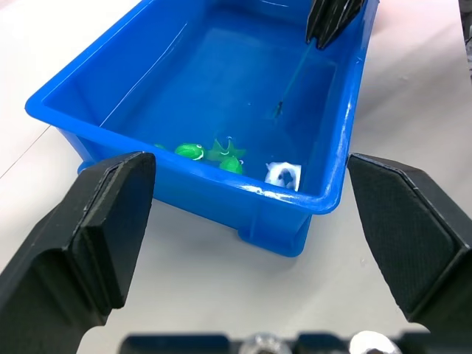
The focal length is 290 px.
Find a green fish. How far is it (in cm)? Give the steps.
Pixel: (230, 164)
Endpoints: (222, 161), (242, 166)
Span in the image = sqrt((242 - 222)**2 + (166 - 161)**2) = 21 px
Real span ~ 1.6 cm
Distance from the camera = focal length * real span / span in the image = 290 * 1.6 / 21 = 22.1 cm
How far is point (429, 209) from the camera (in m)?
0.062
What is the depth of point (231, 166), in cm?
23.2
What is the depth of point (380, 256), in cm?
7.9
